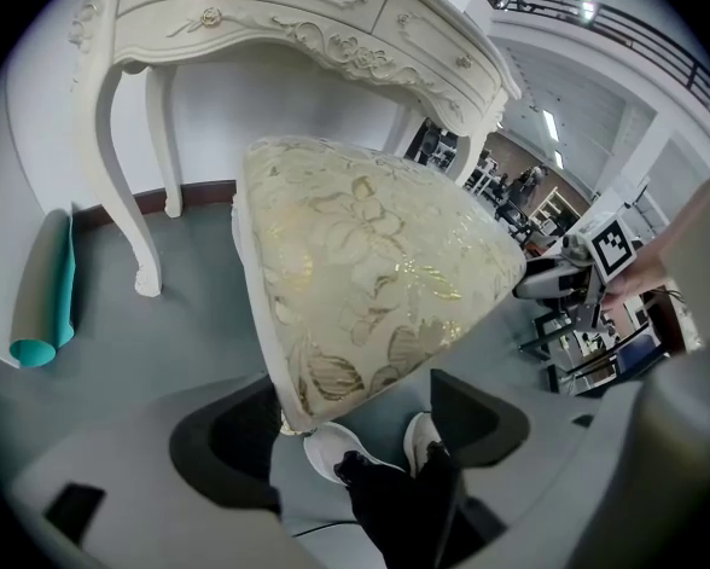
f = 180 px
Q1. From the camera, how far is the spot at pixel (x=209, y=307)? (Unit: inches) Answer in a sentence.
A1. The spot at pixel (x=209, y=307) appears at a camera distance of 17.2 in.

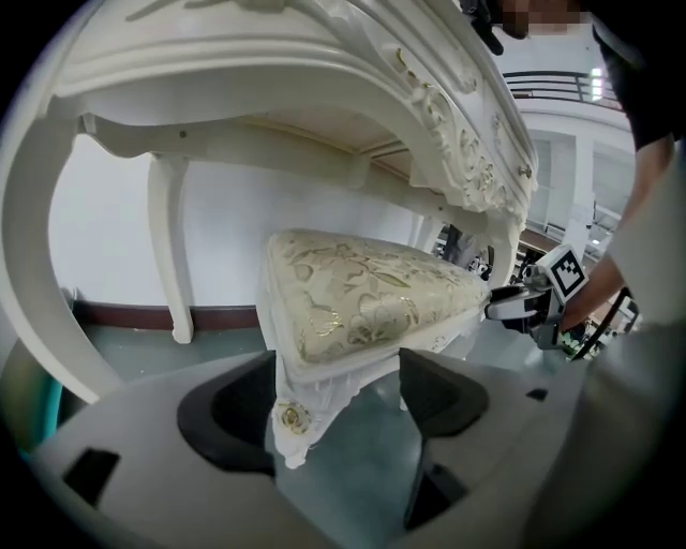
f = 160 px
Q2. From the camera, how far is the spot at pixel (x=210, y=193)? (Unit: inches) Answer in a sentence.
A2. The spot at pixel (x=210, y=193) appears at a camera distance of 13.0 in.

